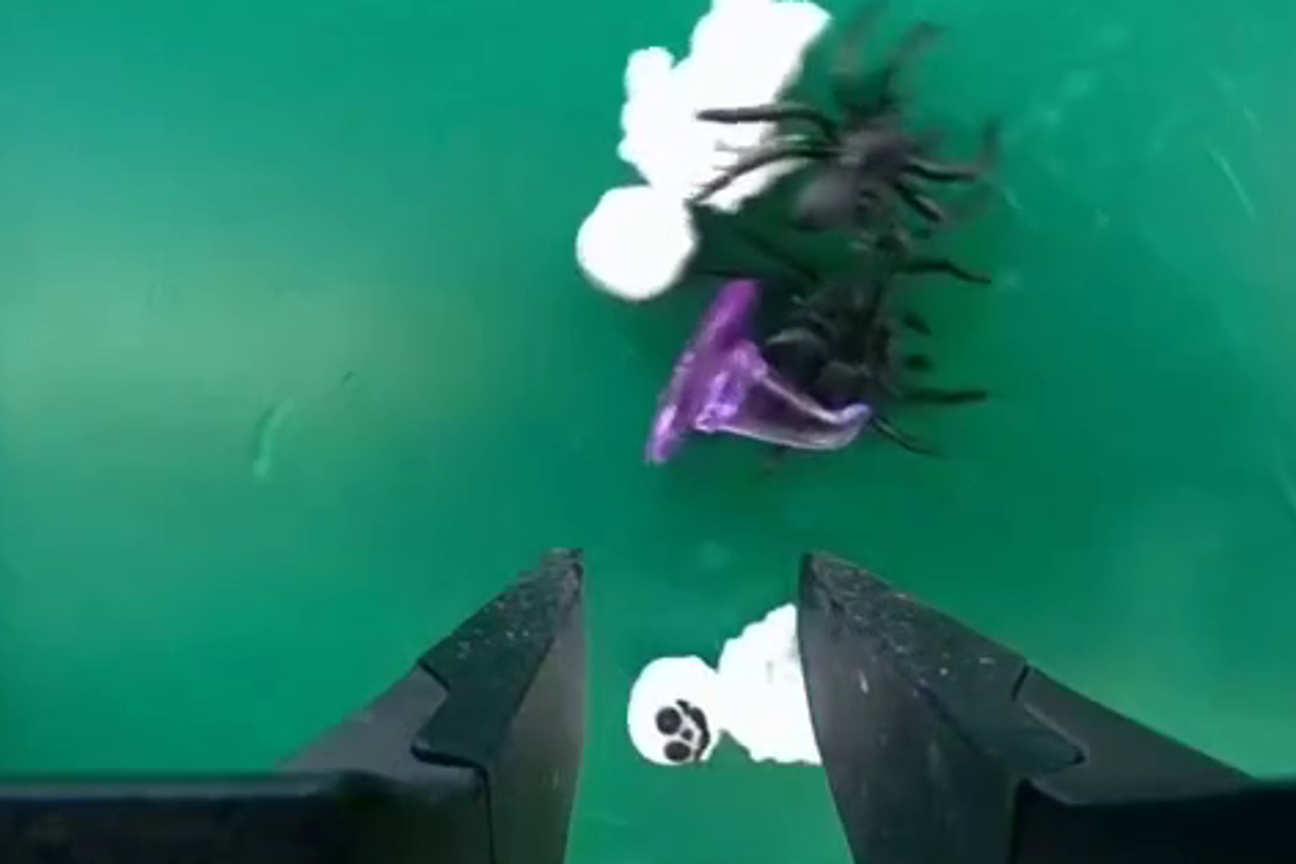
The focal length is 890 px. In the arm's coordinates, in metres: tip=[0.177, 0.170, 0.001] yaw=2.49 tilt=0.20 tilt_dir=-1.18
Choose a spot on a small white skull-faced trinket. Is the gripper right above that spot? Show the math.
Small white skull-faced trinket: at (708, 716)
Where the gripper would land: (702, 560)
Gap right in the image ≈ 0.001 m
Gap up in the image ≈ -0.024 m
Image right, in the arm's axes = (cos(yaw), sin(yaw)) = (cos(2.49), sin(2.49)) = (-0.795, 0.606)
Image up, in the arm's axes = (-sin(yaw), cos(yaw)) = (-0.606, -0.795)
Move = gap right * image right + gap up * image up = 0.001 * (-0.795, 0.606) + (-0.024) * (-0.606, -0.795) = (0.014, 0.020) m
Goal = tip + move = (0.177, 0.170) + (0.014, 0.020) = (0.191, 0.190) m
Length of the move = sqrt(0.014^2 + 0.020^2) = 0.024 m
Lined up (within 0.02 m)? 0.024 >= 0.02, so no
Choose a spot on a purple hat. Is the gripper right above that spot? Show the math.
Purple hat: at (727, 405)
Where the gripper would land: (702, 560)
Gap right in the image ≈ 0.003 m
Gap up in the image ≈ 0.022 m
Image right, in the arm's axes = (cos(yaw), sin(yaw)) = (cos(2.49), sin(2.49)) = (-0.795, 0.606)
Image up, in the arm's axes = (-sin(yaw), cos(yaw)) = (-0.606, -0.795)
Move = gap right * image right + gap up * image up = 0.003 * (-0.795, 0.606) + 0.022 * (-0.606, -0.795) = (-0.016, -0.016) m
Goal = tip + move = (0.177, 0.170) + (-0.016, -0.016) = (0.161, 0.154) m
Length of the move = sqrt((-0.016)^2 + (-0.016)^2) = 0.023 m
Lined up (within 0.02 m)? 0.023 >= 0.02, so no
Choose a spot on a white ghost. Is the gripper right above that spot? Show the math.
White ghost: at (692, 136)
Where the gripper would land: (702, 560)
Gap right in the image ≈ -0.001 m
Gap up in the image ≈ 0.052 m
Image right, in the arm's axes = (cos(yaw), sin(yaw)) = (cos(2.49), sin(2.49)) = (-0.795, 0.606)
Image up, in the arm's axes = (-sin(yaw), cos(yaw)) = (-0.606, -0.795)
Move = gap right * image right + gap up * image up = -0.001 * (-0.795, 0.606) + 0.052 * (-0.606, -0.795) = (-0.031, -0.042) m
Goal = tip + move = (0.177, 0.170) + (-0.031, -0.042) = (0.146, 0.128) m
Length of the move = sqrt((-0.031)^2 + (-0.042)^2) = 0.052 m
Lined up (within 0.02 m)? 0.052 >= 0.02, so no
